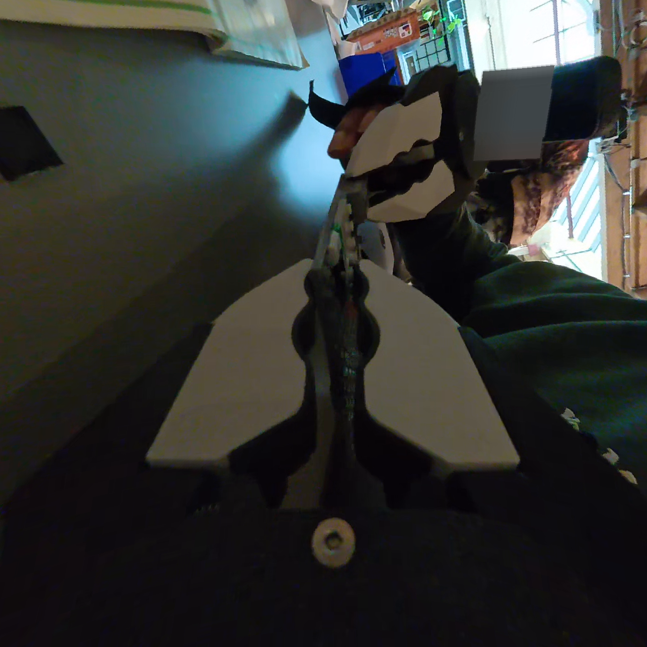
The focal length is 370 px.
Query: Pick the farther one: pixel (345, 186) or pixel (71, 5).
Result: pixel (345, 186)
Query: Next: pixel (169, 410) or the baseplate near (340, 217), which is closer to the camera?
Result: pixel (169, 410)
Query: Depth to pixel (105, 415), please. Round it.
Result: approximately 7 centimetres
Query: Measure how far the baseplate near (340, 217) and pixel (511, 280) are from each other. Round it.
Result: approximately 33 centimetres
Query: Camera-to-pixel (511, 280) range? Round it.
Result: approximately 41 centimetres
